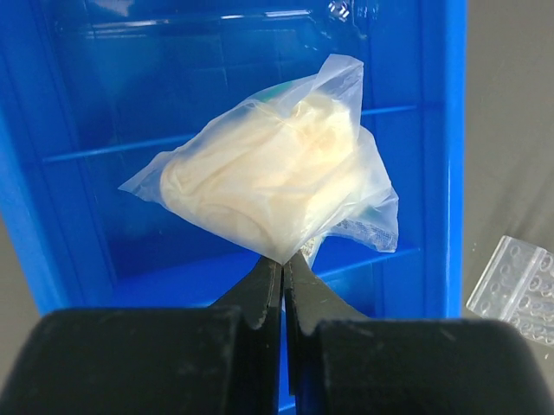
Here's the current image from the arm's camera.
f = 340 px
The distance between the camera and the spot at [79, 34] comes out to 0.177 m.
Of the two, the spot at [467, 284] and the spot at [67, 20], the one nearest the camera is the spot at [67, 20].
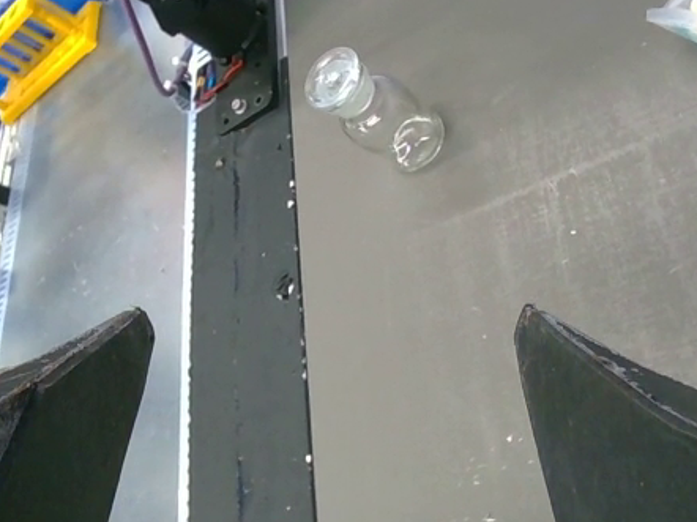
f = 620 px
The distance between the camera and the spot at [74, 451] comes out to 0.108 m.
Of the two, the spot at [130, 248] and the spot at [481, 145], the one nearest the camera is the spot at [481, 145].
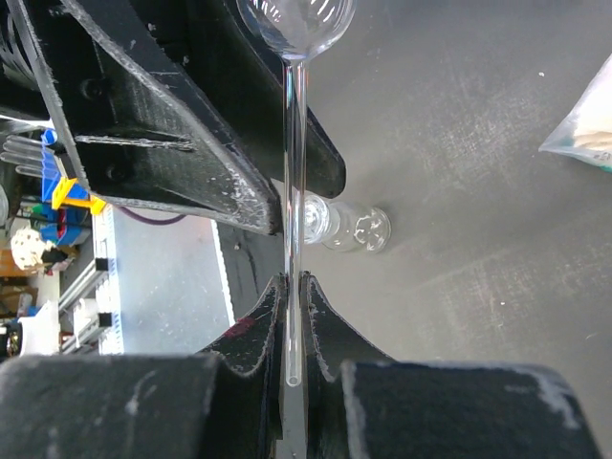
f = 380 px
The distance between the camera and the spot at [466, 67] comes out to 0.309 m.
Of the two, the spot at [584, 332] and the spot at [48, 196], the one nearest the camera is the spot at [584, 332].
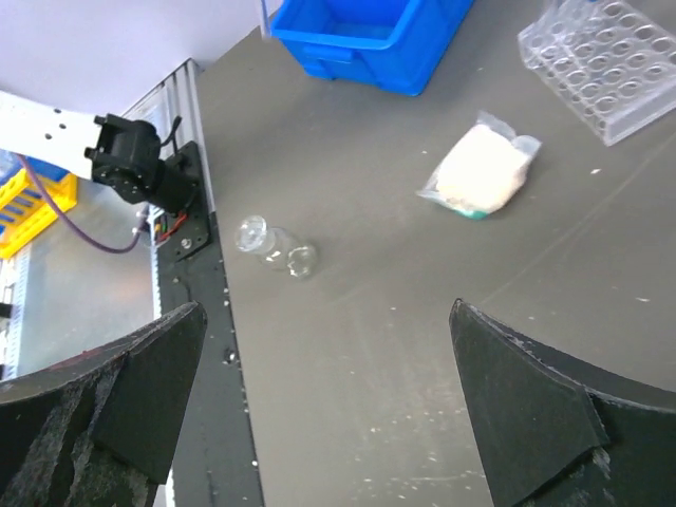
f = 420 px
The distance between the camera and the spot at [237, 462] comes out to 0.427 m.
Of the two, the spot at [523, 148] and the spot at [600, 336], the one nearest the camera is the spot at [600, 336].
